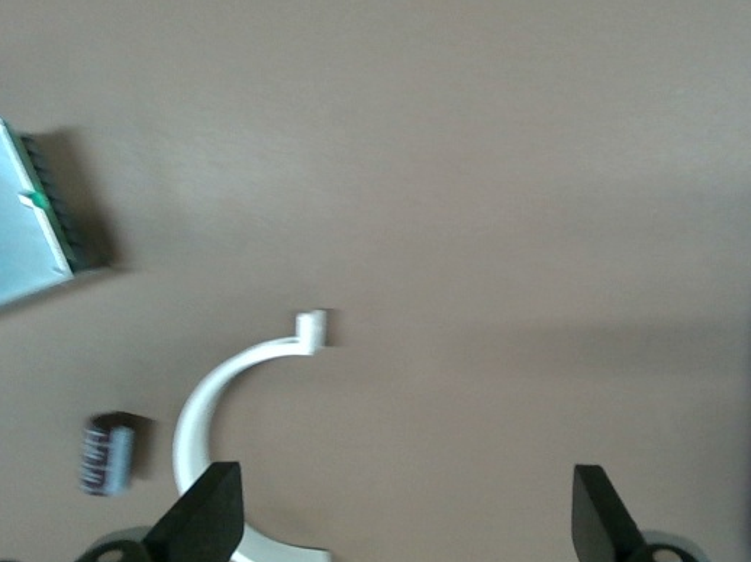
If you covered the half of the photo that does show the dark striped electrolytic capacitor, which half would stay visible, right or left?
right
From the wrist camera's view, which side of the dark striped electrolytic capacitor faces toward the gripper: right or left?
right
